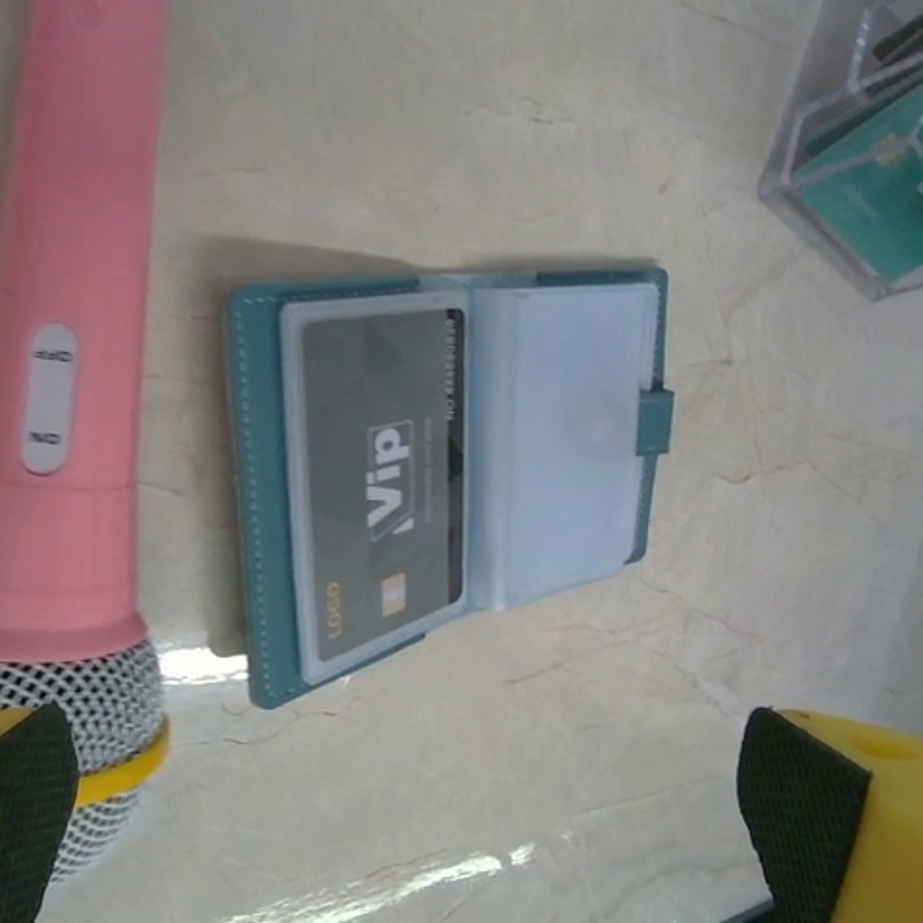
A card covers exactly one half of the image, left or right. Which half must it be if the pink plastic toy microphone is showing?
Right.
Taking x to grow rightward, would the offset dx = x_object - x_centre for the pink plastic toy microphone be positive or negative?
Negative.
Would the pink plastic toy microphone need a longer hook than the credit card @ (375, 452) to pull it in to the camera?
No.
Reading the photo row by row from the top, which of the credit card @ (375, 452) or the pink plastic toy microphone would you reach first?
The credit card.
